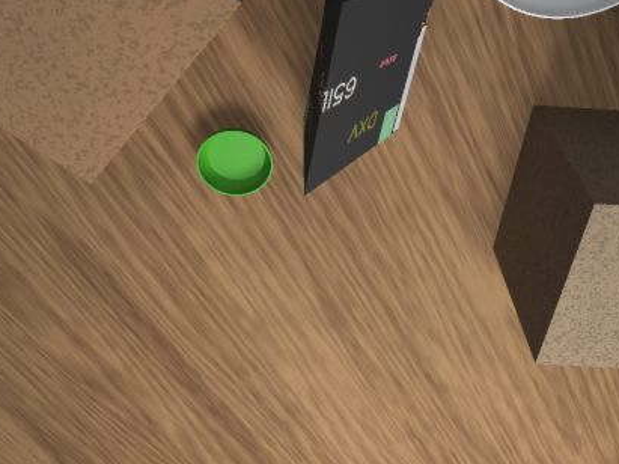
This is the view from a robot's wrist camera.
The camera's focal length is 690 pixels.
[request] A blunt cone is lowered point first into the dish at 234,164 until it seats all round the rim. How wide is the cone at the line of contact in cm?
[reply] 4.8
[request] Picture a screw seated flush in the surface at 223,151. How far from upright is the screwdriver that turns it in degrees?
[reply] 0
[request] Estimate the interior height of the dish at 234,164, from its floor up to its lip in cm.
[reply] 1.1
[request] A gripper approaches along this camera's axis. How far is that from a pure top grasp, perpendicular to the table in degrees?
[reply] 37
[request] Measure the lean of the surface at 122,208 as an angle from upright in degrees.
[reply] 90
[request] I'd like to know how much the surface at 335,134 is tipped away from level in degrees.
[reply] 56
